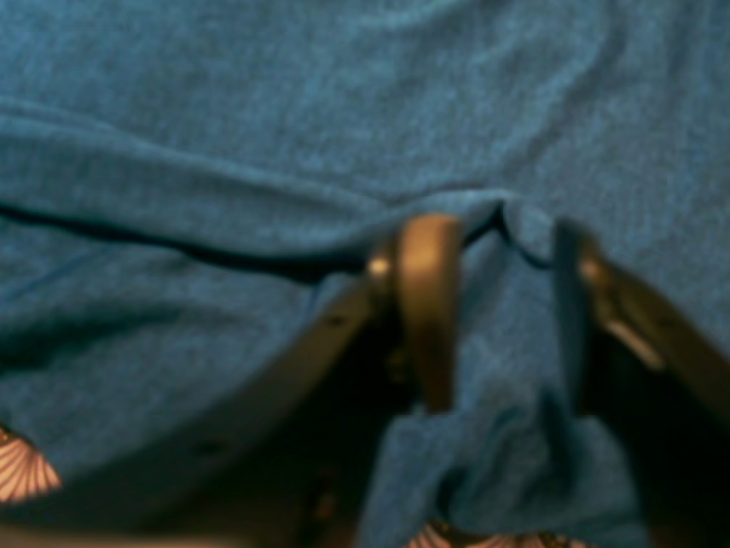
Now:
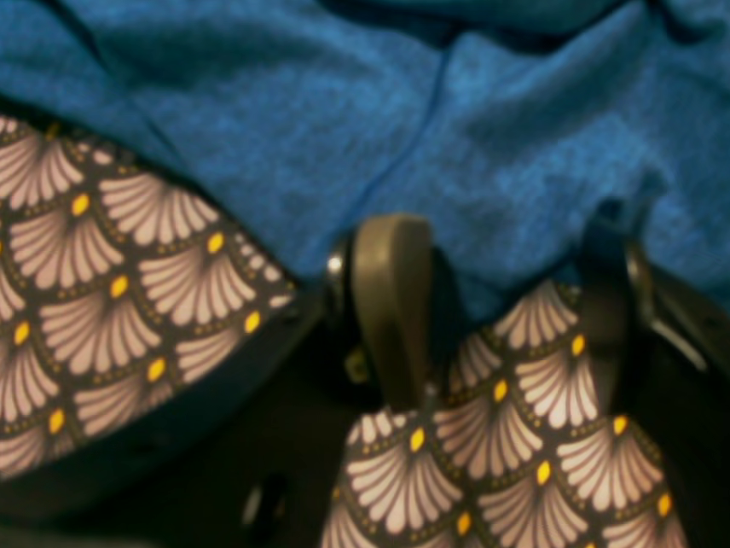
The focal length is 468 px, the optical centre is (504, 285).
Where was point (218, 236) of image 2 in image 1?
hidden
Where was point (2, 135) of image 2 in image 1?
out of view
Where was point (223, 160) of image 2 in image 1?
[78, 443]
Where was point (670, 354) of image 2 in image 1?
on the gripper
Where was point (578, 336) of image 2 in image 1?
out of view
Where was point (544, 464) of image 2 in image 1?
out of view
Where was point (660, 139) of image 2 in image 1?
[521, 362]
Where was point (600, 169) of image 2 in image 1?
[461, 405]
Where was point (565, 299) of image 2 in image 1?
[436, 533]
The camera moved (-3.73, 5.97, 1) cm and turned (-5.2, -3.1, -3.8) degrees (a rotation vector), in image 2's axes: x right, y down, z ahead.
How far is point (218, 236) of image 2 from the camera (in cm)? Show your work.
Match in image 1: hidden, so can't triangulate
Depth ≈ 13.7 cm
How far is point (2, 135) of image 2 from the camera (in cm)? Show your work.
Match in image 1: out of view, so can't triangulate
Depth ≈ 13.6 cm
